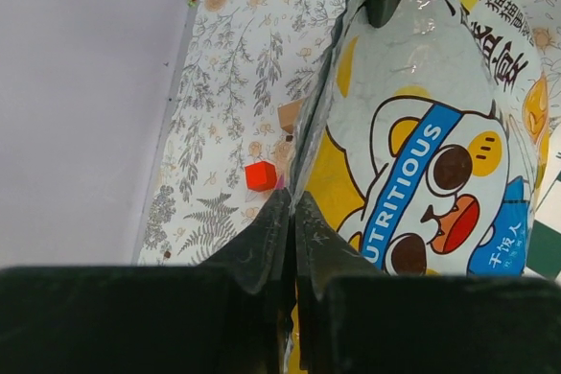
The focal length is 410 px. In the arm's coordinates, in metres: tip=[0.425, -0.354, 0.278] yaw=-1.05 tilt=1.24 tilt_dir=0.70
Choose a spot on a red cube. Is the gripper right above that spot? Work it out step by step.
Red cube: at (261, 172)
Where the gripper would land: (425, 252)
Gap right in the picture ≈ -0.157 m
Gap up in the picture ≈ 0.086 m
Picture right, in the arm's axes = (cos(yaw), sin(yaw)) = (cos(-1.05), sin(-1.05)) = (0.498, -0.867)
Picture up, in the arm's axes = (-sin(yaw), cos(yaw)) = (0.867, 0.498)
Move = gap right × picture right + gap up × picture up = -0.157 × (0.498, -0.867) + 0.086 × (0.867, 0.498) = (-0.004, 0.179) m
Target = tip + move = (0.425, -0.354) + (-0.004, 0.179) = (0.421, -0.175) m
Length of the move = √((-0.004)² + 0.179²) = 0.179 m
Lined up (within 0.02 m)? 0.179 ≥ 0.02, so no
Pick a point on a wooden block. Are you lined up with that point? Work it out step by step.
Wooden block: at (286, 114)
Where the gripper would land: (425, 252)
Gap right in the picture ≈ -0.127 m
Gap up in the picture ≈ 0.146 m
Picture right, in the arm's axes = (cos(yaw), sin(yaw)) = (cos(-1.05), sin(-1.05)) = (0.498, -0.867)
Picture up, in the arm's axes = (-sin(yaw), cos(yaw)) = (0.867, 0.498)
Move = gap right × picture right + gap up × picture up = -0.127 × (0.498, -0.867) + 0.146 × (0.867, 0.498) = (0.063, 0.183) m
Target = tip + move = (0.425, -0.354) + (0.063, 0.183) = (0.488, -0.171) m
Length of the move = √(0.063² + 0.183²) = 0.194 m
Lined up (within 0.02 m)? 0.194 ≥ 0.02, so no
